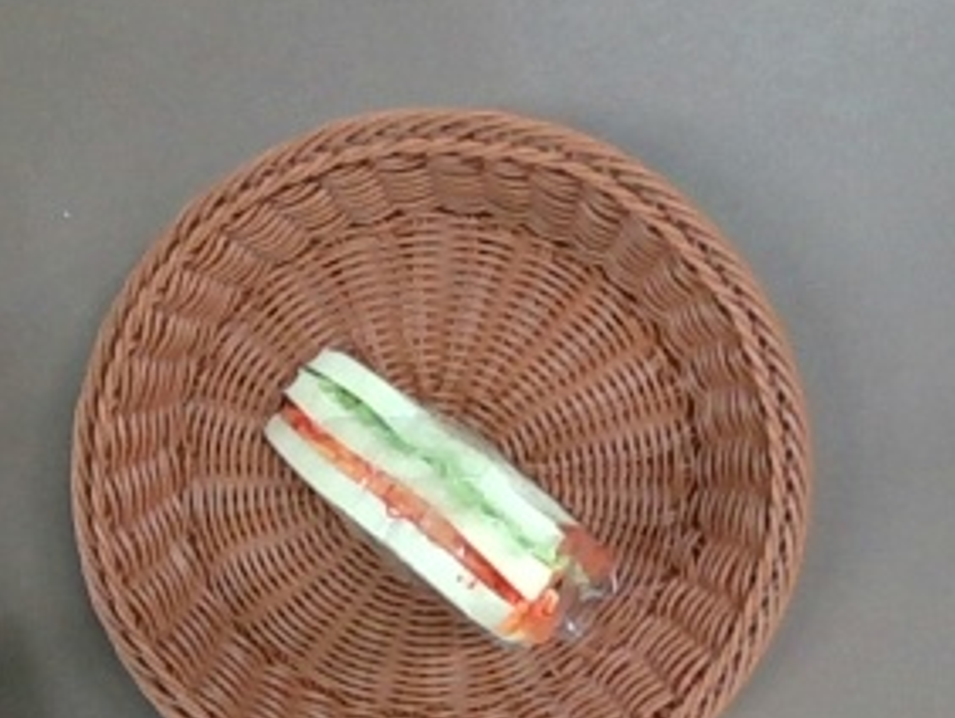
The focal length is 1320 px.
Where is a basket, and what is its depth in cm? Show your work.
Position in the image: (201, 621)
Opposite edges: (72, 472), (811, 472)
Size in the image = 811 − 72 = 739 px
Actual size ≈ 29.2 cm
Depth = focal length × actual size ÷ size in the image = 1320 × 29.2 ÷ 739 = 52.2 cm
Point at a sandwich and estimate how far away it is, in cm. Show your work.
Position in the image: (438, 496)
Opposite edges: (292, 380), (569, 607)
Size in the image = √((569 − 292)² + (607 − 380)²) = 358 px
Actual size ≈ 14.0 cm
Depth = focal length × actual size ÷ size in the image = 1320 × 14.0 ÷ 358 = 51.6 cm
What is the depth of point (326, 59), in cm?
54.1
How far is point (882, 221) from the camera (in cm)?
54.5
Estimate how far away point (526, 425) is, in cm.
55.9
